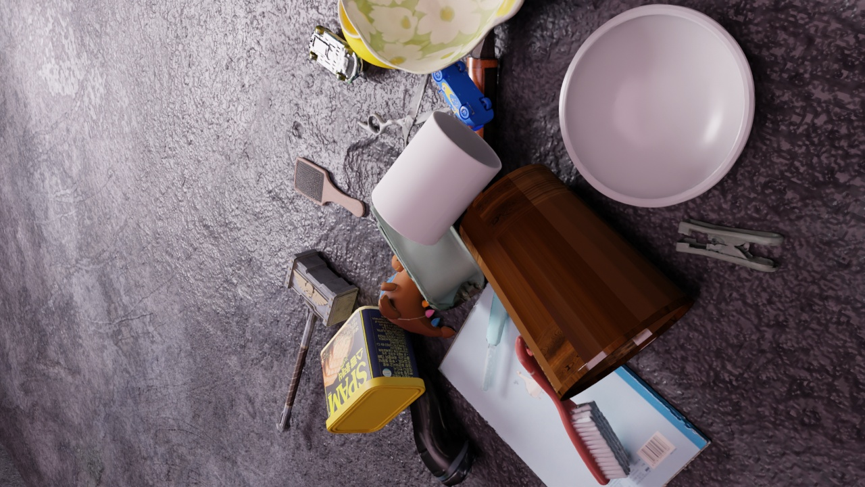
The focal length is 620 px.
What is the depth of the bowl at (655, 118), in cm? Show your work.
Endpoints: (655, 5), (655, 207)
True size ≈ 15.8 cm
Apparent size = 207 - 5 = 202 px
Distance = focal length × true size / apparent size = 620 × 15.8 / 202 = 48.5 cm
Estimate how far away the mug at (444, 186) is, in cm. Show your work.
Endpoints: (473, 131), (395, 230)
True size ≈ 11.2 cm
Apparent size = √((473 - 395)² + (230 - 131)²) = 126 px
Distance = focal length × true size / apparent size = 620 × 11.2 / 126 = 55.1 cm
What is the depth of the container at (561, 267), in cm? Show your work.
Endpoints: (493, 183), (632, 357)
True size ≈ 19.1 cm
Apparent size = √((632 - 493)² + (357 - 183)²) = 223 px
Distance = focal length × true size / apparent size = 620 × 19.1 / 223 = 53.1 cm
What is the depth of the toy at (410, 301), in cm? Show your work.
Endpoints: (391, 258), (453, 336)
True size ≈ 11.3 cm
Apparent size = √((453 - 391)² + (336 - 258)²) = 100 px
Distance = focal length × true size / apparent size = 620 × 11.3 / 100 = 70.1 cm
